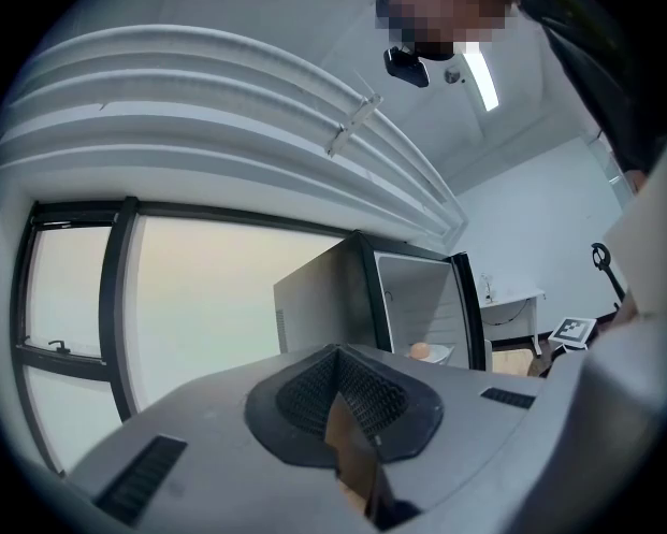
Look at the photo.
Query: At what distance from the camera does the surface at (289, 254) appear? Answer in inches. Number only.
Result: 42.3
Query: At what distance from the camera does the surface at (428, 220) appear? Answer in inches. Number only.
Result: 72.2
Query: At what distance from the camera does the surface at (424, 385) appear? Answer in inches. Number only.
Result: 2.2
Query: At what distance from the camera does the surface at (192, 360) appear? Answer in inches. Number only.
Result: 23.0
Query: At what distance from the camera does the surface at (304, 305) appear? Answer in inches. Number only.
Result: 11.0
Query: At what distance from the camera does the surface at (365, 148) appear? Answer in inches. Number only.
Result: 33.0
